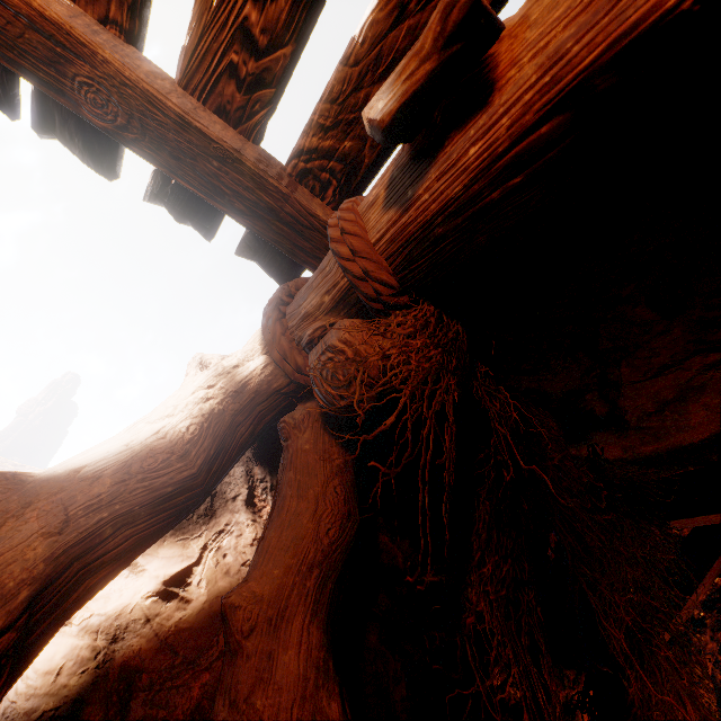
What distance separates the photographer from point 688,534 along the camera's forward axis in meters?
2.51

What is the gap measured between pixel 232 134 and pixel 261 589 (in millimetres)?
1630

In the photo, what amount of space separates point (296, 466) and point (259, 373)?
1.43 feet

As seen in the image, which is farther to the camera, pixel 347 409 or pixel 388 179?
pixel 347 409

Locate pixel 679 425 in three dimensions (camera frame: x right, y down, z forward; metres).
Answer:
(1.81, 0.37, 2.04)

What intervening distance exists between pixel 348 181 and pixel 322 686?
172 cm

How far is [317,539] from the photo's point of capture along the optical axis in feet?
4.16

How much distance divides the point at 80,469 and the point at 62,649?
0.61m

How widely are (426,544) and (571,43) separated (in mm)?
1865

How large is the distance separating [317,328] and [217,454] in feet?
1.98

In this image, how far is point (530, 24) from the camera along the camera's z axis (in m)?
0.80

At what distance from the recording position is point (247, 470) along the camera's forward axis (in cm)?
185

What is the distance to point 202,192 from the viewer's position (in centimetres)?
149

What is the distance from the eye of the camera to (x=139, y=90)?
125 centimetres

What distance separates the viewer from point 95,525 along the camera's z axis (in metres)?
1.03

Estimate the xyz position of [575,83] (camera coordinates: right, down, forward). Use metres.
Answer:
(0.44, -0.56, 0.73)

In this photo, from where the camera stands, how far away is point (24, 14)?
1.13 metres

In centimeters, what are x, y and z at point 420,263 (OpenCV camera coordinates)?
(19, -30, 112)

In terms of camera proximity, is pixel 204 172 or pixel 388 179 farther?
pixel 204 172

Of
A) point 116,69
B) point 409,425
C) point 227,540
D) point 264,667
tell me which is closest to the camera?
point 409,425

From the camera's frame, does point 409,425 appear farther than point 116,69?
No

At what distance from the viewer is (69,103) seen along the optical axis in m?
1.30

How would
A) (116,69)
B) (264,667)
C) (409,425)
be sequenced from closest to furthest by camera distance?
1. (409,425)
2. (264,667)
3. (116,69)
